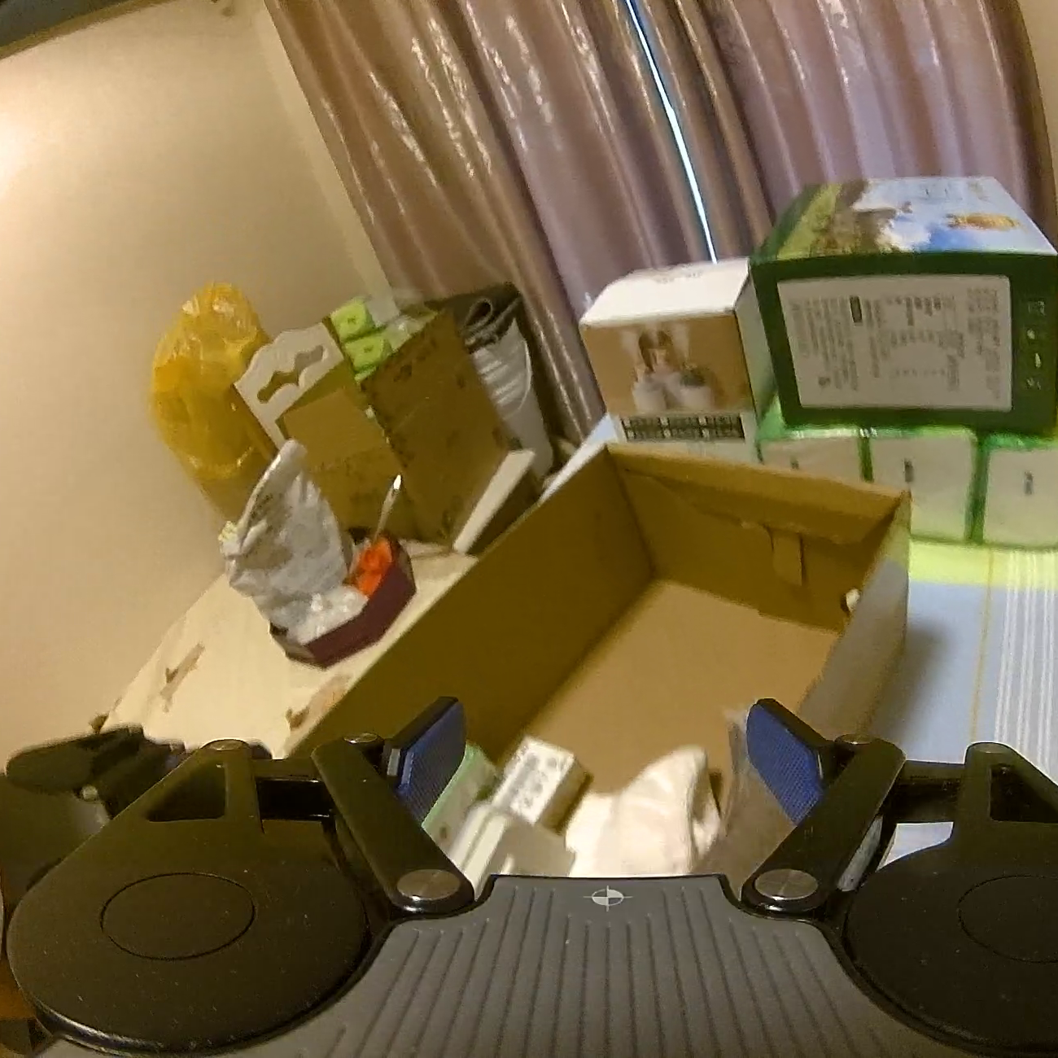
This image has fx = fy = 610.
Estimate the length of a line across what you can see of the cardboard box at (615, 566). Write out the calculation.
Actual size: about 21.9 cm
Edge pixels: (590, 775), (631, 446)
Apparent size = sqrt((631 - 590)^2 + (775 - 446)^2) = 332 px
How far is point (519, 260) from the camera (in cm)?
145.2
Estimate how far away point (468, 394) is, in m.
1.353
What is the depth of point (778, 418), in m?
0.432
